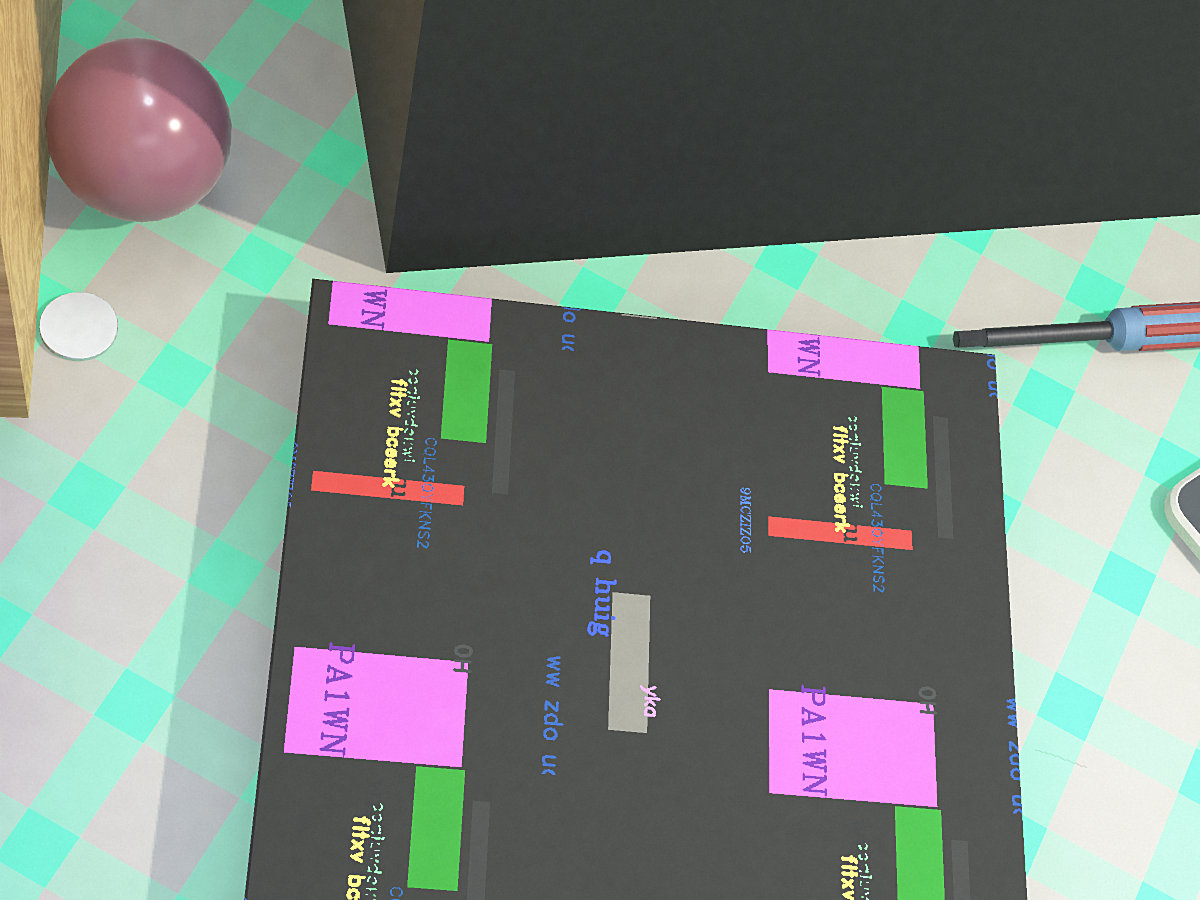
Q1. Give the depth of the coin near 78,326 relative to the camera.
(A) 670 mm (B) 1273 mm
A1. A

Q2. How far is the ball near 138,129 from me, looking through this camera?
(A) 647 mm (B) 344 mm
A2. A

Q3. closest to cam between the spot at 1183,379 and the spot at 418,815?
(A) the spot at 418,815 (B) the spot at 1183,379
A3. A

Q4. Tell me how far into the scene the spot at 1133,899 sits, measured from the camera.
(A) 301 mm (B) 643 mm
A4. B

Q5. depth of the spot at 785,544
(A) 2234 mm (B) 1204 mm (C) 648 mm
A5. C

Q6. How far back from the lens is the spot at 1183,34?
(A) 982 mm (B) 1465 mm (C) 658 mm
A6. C

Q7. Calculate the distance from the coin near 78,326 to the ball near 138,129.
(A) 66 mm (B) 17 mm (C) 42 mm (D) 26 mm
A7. A

